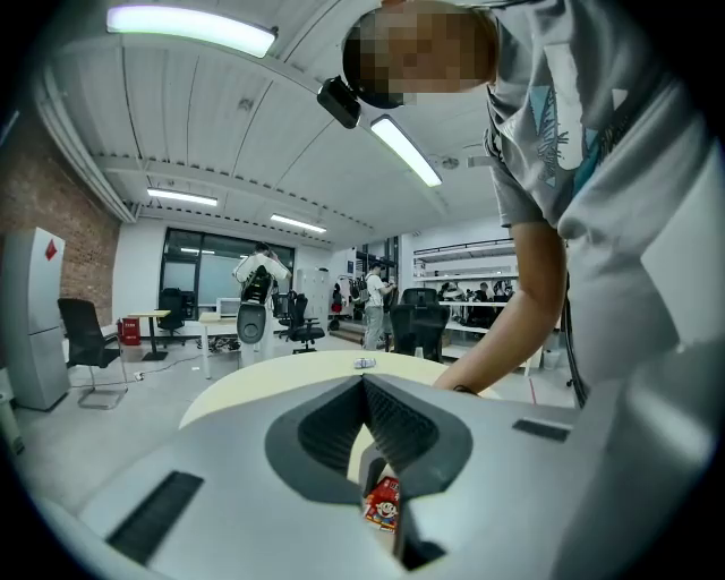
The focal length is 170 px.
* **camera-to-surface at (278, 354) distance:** 2.37 m.
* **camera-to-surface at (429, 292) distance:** 1.50 m.
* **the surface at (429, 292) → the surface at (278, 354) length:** 2.30 m.
